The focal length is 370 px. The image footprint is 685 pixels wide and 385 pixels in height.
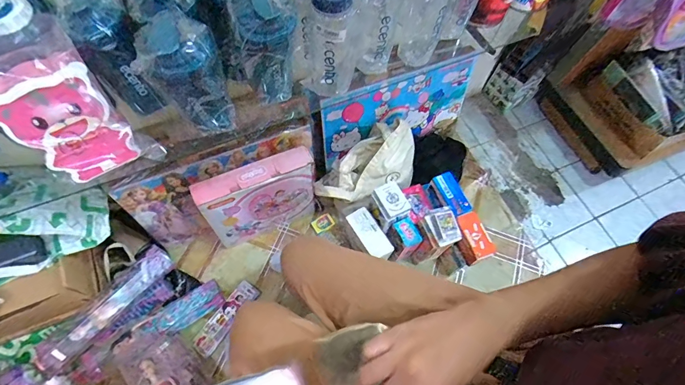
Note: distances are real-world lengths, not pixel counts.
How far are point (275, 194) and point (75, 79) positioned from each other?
534mm

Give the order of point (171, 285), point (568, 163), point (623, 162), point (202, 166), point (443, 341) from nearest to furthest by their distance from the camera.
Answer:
point (443, 341)
point (202, 166)
point (171, 285)
point (623, 162)
point (568, 163)

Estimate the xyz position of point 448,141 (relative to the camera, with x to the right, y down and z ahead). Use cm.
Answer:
(35.1, -17.1, 122.3)

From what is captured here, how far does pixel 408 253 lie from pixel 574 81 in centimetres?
73.1

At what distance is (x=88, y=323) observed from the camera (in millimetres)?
894

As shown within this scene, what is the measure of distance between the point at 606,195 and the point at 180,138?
130.0cm

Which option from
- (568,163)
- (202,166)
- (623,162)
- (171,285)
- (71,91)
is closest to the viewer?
(71,91)

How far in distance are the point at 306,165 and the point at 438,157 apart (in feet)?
1.54

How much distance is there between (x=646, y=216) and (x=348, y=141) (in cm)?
101.5

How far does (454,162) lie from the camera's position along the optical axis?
1.21 meters

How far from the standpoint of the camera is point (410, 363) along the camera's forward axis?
30.6 cm

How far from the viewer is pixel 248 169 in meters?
0.87

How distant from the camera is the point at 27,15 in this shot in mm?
441

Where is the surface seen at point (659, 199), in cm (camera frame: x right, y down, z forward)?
(104.4, 2.3, 121.3)

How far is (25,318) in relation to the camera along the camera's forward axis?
2.691 ft

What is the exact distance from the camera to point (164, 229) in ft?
3.31

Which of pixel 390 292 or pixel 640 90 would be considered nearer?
pixel 390 292

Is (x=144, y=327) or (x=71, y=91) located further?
(x=144, y=327)

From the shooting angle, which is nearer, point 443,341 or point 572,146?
point 443,341

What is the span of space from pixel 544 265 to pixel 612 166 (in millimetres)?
405

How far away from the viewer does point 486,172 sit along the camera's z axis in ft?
4.11

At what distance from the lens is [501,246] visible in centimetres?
114.7

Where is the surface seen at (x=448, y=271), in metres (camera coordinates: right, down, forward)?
(0.312, 0.232, 1.087)
